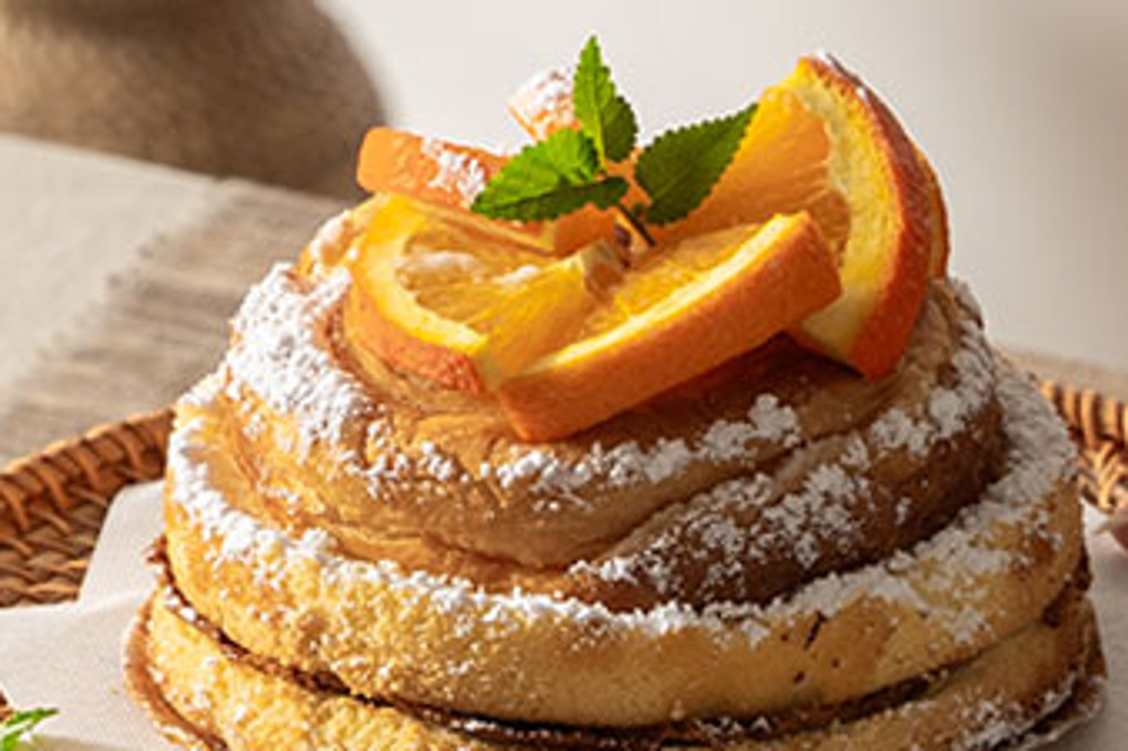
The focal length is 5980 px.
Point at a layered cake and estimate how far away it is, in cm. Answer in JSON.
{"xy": [619, 505], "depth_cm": 98.2}
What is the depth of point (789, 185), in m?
1.010
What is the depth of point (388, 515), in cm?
99.1
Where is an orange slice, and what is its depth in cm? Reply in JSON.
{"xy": [669, 322], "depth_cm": 97.4}
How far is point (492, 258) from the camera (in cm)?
100.8
